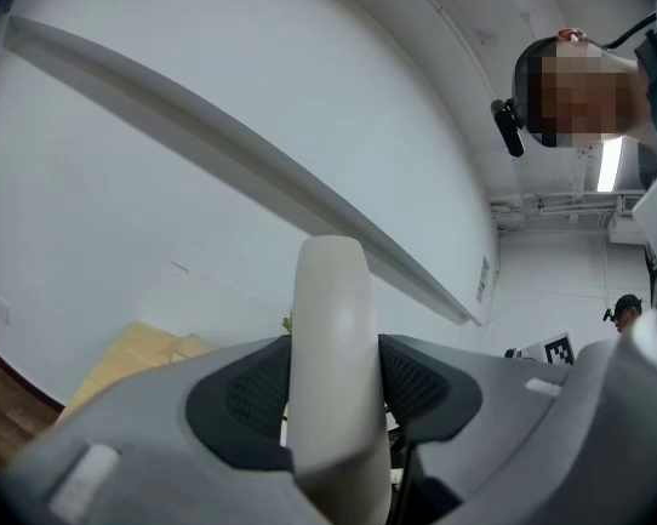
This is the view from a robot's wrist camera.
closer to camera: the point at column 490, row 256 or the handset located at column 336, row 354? The nearer one is the handset located at column 336, row 354.
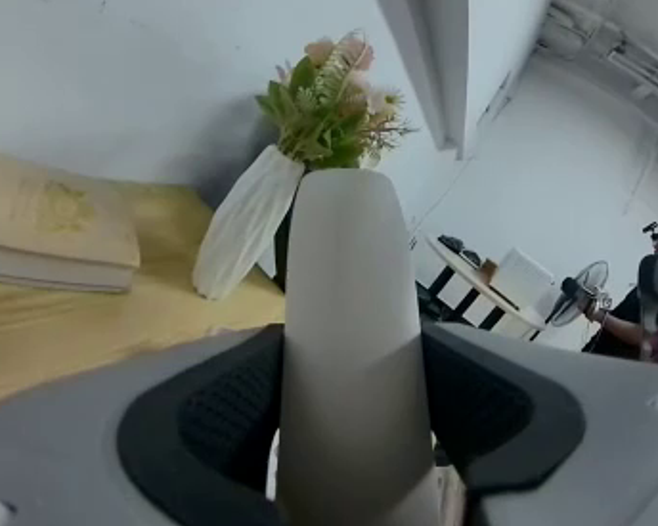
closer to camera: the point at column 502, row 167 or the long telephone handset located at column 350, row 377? The nearer one is the long telephone handset located at column 350, row 377.
